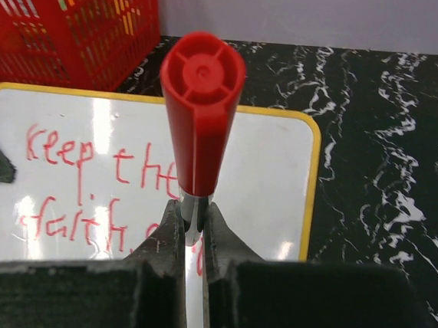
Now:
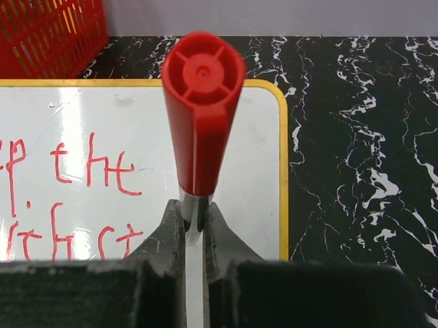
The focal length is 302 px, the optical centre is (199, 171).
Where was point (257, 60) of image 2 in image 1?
[300, 71]
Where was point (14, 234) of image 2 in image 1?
[78, 220]
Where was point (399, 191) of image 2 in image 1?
[423, 217]
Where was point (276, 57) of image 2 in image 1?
[319, 69]
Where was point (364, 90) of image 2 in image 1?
[405, 111]
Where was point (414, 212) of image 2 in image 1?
[434, 239]
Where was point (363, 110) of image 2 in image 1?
[401, 133]
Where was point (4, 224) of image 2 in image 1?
[72, 210]
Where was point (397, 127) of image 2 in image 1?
[432, 153]
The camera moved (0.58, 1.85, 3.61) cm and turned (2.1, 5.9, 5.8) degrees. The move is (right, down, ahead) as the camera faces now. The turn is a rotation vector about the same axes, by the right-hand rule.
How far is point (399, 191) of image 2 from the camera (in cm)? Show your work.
In image 1: (423, 217)
Lens distortion: small
Without the rotation = (423, 217) rotated by (-2.1, -5.9, -5.8) degrees = (383, 205)
Disparity in x = 383 − 399 = -16 px
Pixels from centre = 383 − 199 = 184 px
Depth = (focal length × move right − pixels from centre × move ahead) / disparity = (302 × 0.58 − 184 × 3.61) / (-16) = (175.16 − 664.24) / (-16) = -489.08 / (-16) = 30.6 cm
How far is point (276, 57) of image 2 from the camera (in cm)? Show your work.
In image 1: (319, 69)
Lens distortion: small
Without the rotation = (319, 69) rotated by (-2.1, -5.9, -5.8) degrees = (273, 75)
Disparity in y = 75 − 57 = 18 px
Pixels from centre = 75 − 171 = -96 px
Depth = (focal length × move down − pixels from centre × move ahead) / disparity = (302 × 1.85 − (-96) × 3.61) / 18 = (558.7 − (-346.56)) / 18 = 905.26 / 18 = 50.3 cm
